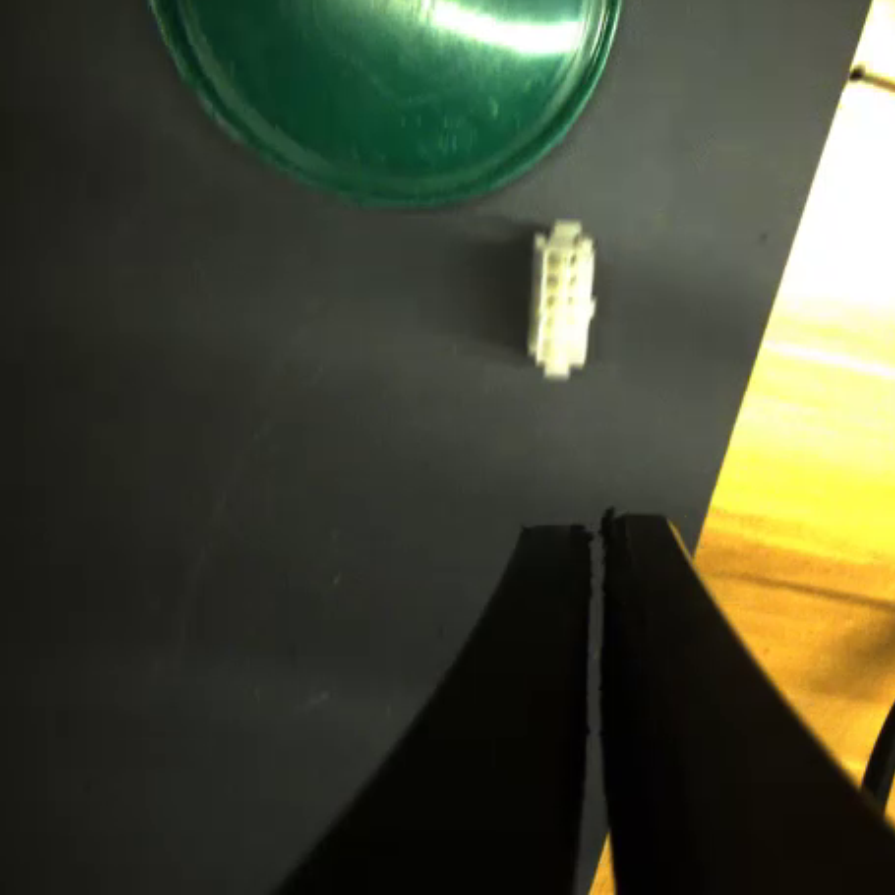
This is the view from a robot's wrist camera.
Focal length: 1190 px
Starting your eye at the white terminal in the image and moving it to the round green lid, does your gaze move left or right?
left
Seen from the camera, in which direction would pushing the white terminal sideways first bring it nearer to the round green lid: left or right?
left
